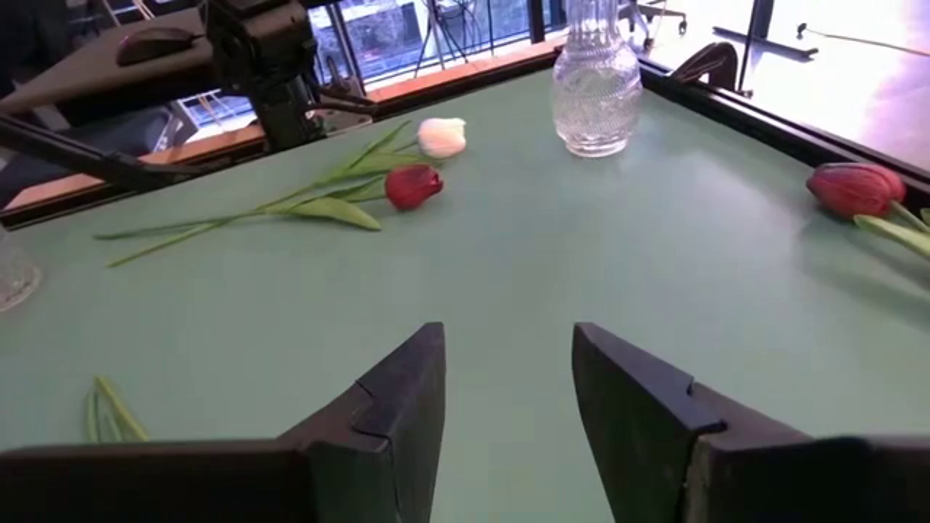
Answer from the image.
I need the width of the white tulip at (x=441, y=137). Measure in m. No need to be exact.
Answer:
0.04
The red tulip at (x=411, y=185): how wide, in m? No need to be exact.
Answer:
0.05
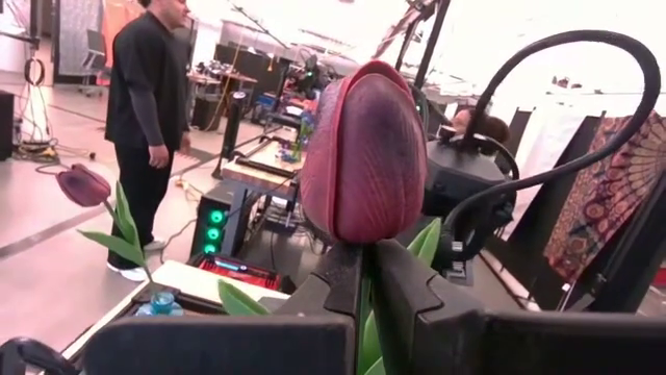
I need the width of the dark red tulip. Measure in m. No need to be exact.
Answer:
0.03
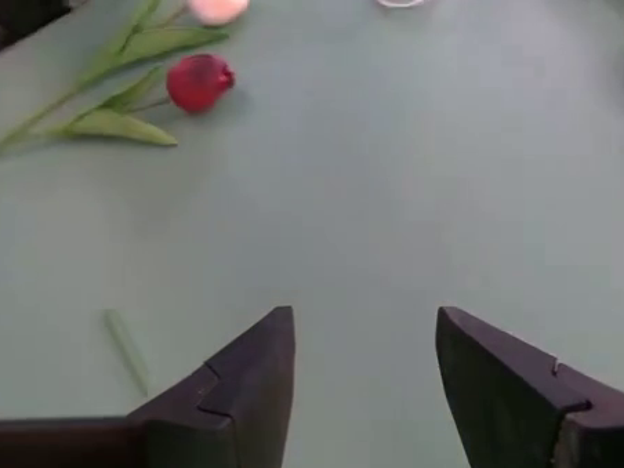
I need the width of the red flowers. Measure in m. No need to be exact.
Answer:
0.04
